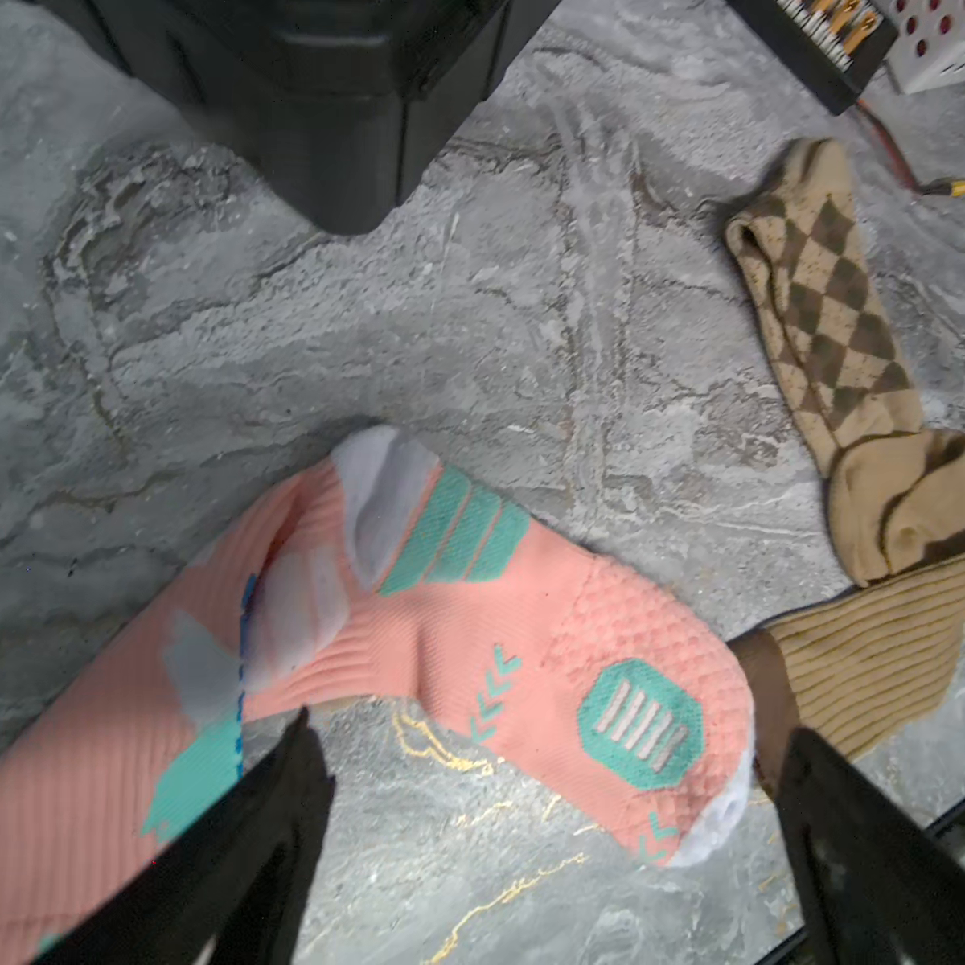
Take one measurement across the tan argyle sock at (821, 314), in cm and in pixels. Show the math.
Real size ≈ 13.8 cm
Edges: (779, 177), (859, 439)
Size in pixels = √((859 − 779)² + (439 − 177)²) = 274 px
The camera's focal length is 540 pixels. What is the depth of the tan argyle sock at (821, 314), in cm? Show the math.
Depth = focal length × real size / size in pixels = 540 × 13.8 / 274 = 27.2 cm
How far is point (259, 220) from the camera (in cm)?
22.4
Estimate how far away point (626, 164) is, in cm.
28.1
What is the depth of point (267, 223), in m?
0.23
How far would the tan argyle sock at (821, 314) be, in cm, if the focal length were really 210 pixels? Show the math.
Depth = focal length × real size / size in pixels = 210 × 13.8 / 274 = 10.6 cm
